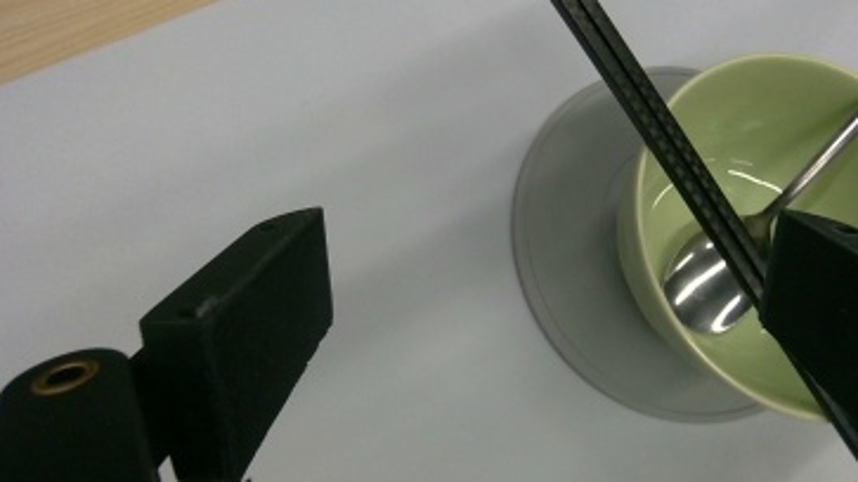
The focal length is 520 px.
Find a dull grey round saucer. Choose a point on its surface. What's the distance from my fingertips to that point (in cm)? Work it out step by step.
Where the fingertips would meet: pixel (544, 232), depth: about 11.4 cm
Dull grey round saucer: pixel (599, 334), depth: about 21.1 cm
Ahead = object depth - fingertip depth = 21.1 - 11.4 = 9.7 cm
Right of the fingertips: about 3.1 cm
Down from the fingertips: about 4.8 cm
Total distance = sqrt(ahead^2 + right^2 + down^2) = sqrt(9.7^2 + 3.1^2 + 4.8^2) = 11.3 cm
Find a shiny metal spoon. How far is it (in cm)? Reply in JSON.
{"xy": [707, 298], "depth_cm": 19.0}
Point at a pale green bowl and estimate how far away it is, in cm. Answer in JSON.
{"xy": [759, 109], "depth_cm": 20.0}
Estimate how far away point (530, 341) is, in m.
0.21
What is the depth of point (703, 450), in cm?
20.9
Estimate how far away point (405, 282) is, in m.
0.21
